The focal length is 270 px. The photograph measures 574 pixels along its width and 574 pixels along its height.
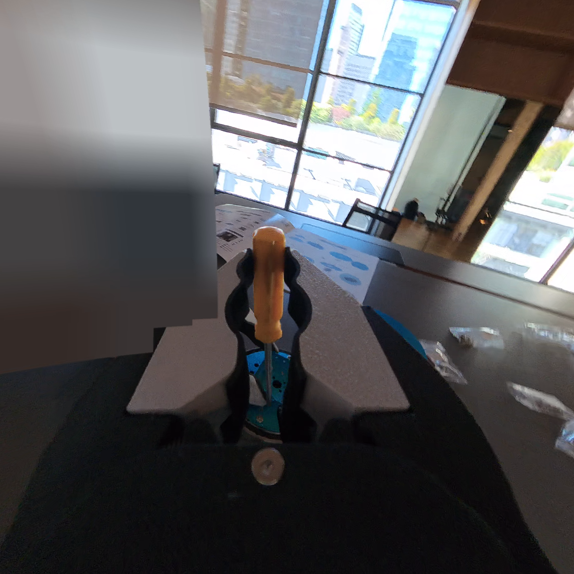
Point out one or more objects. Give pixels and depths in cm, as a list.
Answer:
- yellow-handled screwdriver (266, 289): 14.4 cm

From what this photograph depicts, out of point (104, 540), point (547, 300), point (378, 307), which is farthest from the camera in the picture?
point (547, 300)

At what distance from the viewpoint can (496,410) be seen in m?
0.308

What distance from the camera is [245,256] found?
123 millimetres

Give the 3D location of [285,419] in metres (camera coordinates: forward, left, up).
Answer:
(0.213, 0.002, -0.101)

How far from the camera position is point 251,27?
113.25 inches

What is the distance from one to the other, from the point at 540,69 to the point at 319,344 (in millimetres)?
3733

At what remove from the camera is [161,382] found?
0.226ft

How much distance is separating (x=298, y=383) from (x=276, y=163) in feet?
12.650

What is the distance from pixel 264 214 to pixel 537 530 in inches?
23.88

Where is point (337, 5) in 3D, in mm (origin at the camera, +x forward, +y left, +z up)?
(2681, -499, 2867)

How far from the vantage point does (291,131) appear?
3328 mm

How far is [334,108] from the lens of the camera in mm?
3122

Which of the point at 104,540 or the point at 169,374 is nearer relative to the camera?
the point at 104,540

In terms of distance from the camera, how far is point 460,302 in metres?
0.526

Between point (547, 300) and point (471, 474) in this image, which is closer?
point (471, 474)

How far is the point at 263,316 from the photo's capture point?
155 millimetres

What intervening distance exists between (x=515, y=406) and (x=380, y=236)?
2087 mm
